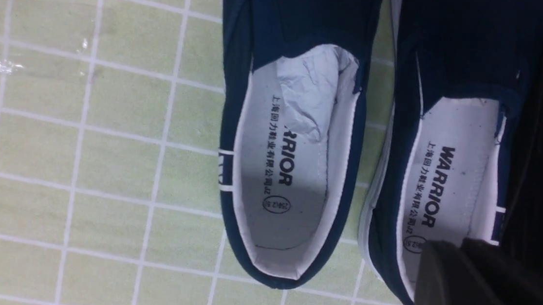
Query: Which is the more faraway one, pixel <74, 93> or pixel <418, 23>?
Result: Pixel <74, 93>
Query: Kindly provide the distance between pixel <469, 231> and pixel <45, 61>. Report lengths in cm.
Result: 27.7 cm
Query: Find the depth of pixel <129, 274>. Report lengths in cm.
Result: 29.0 cm
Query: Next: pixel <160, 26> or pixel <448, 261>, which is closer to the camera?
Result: Pixel <448, 261>
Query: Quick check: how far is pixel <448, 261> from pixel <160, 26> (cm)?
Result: 22.4 cm
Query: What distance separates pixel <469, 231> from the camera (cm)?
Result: 26.8 cm
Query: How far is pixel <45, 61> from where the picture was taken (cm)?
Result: 27.0 cm
